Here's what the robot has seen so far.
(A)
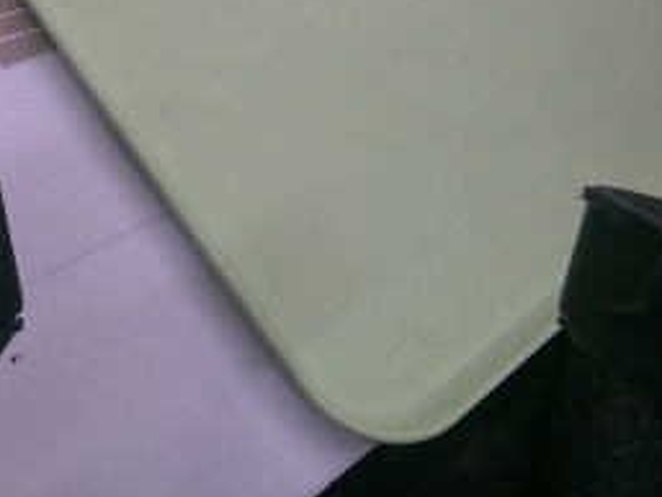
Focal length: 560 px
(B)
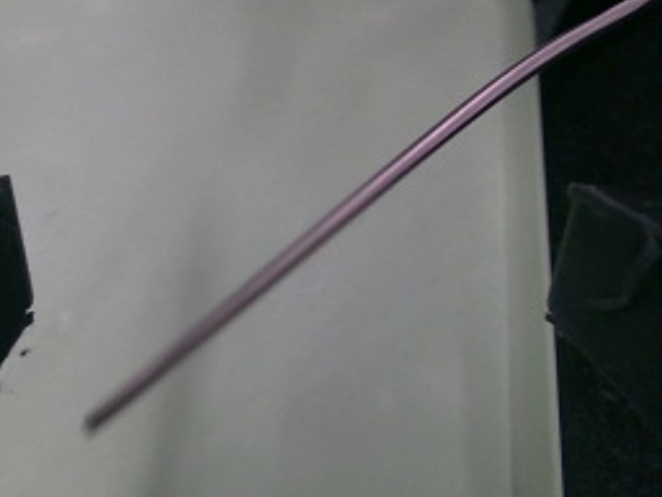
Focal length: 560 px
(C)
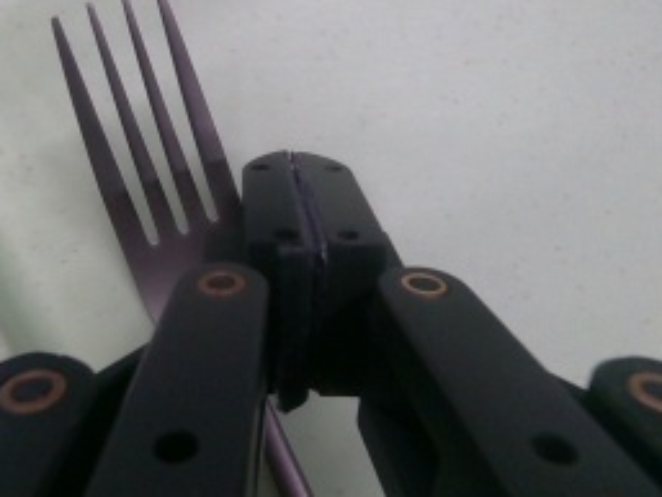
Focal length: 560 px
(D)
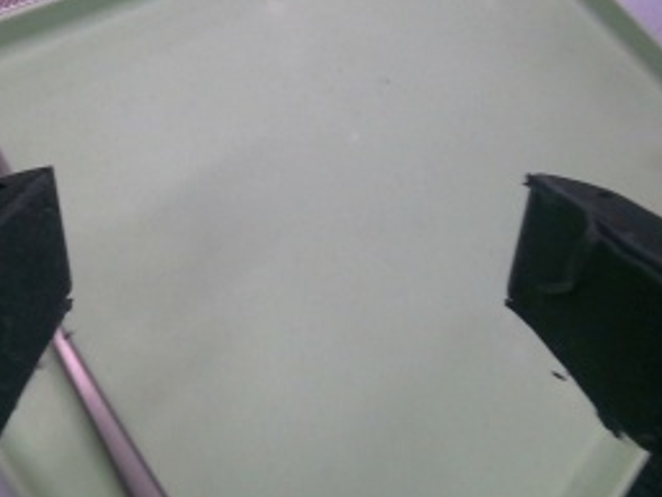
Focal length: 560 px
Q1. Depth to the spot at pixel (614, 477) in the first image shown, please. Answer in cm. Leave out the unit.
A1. 23.6

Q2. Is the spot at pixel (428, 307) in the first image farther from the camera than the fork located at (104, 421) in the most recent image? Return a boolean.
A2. true

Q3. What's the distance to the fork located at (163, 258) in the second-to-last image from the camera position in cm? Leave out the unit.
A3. 9.8

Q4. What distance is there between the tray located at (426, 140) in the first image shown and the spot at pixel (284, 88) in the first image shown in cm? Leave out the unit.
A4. 6.5

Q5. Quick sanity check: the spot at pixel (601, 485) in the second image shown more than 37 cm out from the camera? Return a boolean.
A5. false

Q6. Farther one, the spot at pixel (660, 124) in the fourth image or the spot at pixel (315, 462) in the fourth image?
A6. spot at pixel (660, 124) in the fourth image

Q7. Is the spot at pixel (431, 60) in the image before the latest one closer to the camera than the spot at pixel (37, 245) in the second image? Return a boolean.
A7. true

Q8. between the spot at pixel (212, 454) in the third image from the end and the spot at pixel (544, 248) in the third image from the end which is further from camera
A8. spot at pixel (544, 248) in the third image from the end

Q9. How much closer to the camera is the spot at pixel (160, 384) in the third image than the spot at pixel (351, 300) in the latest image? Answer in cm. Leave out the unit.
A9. 15.1

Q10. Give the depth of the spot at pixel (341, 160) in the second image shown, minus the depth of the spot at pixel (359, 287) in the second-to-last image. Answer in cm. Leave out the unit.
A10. 13.6

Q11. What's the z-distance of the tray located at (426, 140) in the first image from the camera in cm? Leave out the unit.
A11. 24.9

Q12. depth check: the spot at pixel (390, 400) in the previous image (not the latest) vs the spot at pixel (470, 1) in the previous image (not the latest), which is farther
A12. spot at pixel (470, 1) in the previous image (not the latest)

